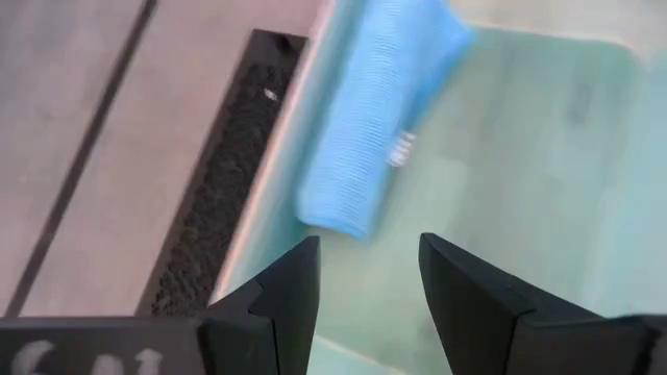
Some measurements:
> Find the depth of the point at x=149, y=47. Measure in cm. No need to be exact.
134 cm
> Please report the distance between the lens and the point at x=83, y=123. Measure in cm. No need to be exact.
133 cm
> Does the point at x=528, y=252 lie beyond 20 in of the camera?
no
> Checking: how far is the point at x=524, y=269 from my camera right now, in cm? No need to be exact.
20 cm
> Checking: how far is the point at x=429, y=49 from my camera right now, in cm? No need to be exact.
21 cm
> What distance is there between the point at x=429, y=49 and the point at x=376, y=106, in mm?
55 mm
